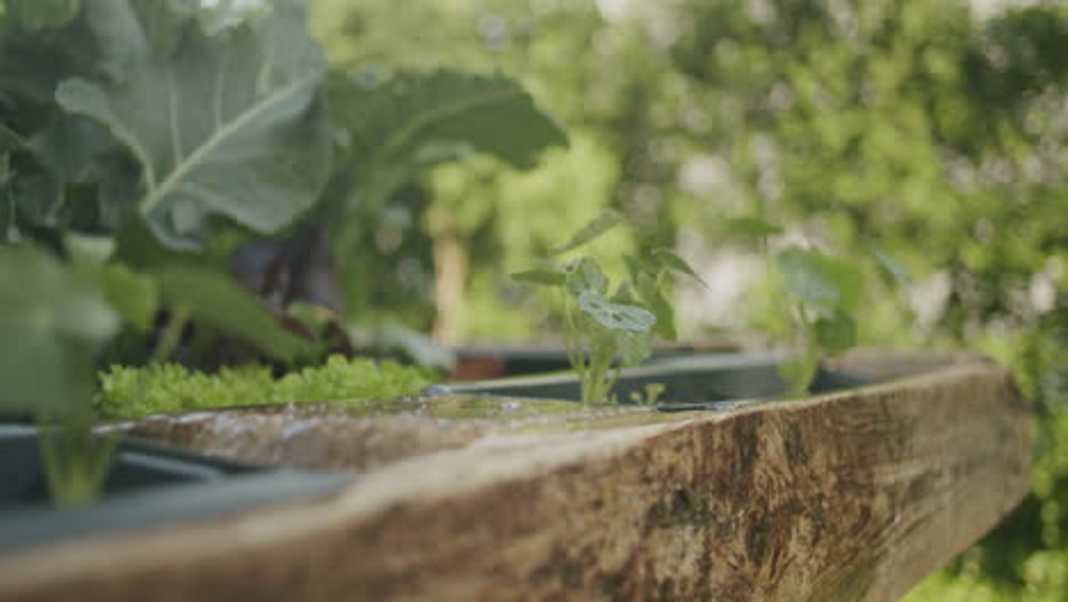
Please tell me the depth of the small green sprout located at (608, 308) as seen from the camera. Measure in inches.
32

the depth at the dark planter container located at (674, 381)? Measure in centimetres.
107

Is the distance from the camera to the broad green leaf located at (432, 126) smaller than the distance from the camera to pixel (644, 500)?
No

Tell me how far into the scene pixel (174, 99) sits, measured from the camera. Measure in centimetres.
99

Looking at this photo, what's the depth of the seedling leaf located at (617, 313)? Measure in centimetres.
81

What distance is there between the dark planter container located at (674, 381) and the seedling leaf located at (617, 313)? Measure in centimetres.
27

